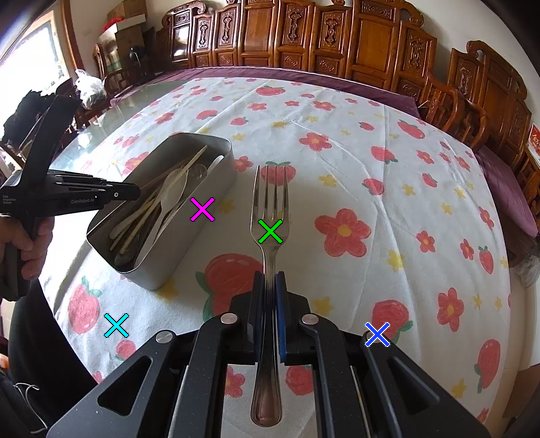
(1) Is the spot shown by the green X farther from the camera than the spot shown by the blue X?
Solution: Yes
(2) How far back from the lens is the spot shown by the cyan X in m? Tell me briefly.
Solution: About 0.178m from the camera.
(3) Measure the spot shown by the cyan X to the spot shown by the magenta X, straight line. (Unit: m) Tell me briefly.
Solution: Somewhere around 0.181m.
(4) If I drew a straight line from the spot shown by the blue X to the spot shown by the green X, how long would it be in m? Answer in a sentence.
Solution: The distance is about 0.098m.
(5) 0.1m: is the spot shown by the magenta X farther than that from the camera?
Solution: Yes
